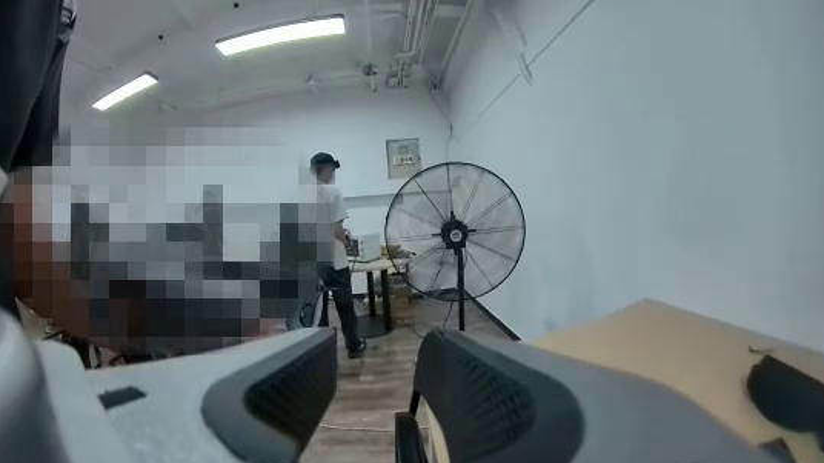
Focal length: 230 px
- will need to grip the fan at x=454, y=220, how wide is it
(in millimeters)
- about 799 millimeters
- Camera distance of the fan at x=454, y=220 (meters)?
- about 1.300 meters
